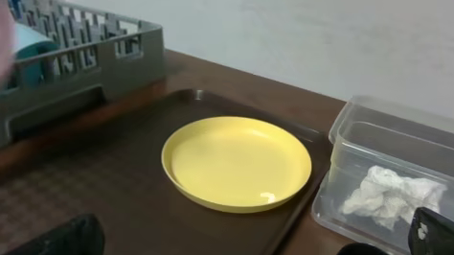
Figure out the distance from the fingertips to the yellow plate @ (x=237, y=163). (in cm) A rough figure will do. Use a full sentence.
From the fingertips, the distance to the yellow plate comes to 31 cm.
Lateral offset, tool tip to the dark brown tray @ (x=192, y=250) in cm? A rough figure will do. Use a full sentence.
The sideways correction needed to align the end effector with the dark brown tray is 5 cm to the left.
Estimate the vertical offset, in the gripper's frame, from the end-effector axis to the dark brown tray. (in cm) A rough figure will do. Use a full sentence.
In the wrist camera image, the vertical offset of the dark brown tray from the gripper's pointing line is 15 cm down.
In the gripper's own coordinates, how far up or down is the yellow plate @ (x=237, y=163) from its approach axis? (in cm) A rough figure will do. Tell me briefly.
Move 14 cm down.
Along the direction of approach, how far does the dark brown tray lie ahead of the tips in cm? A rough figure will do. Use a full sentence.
Along where the gripper points, the separation between its tips and the dark brown tray is 14 cm.
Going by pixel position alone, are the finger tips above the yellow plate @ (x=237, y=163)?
No.
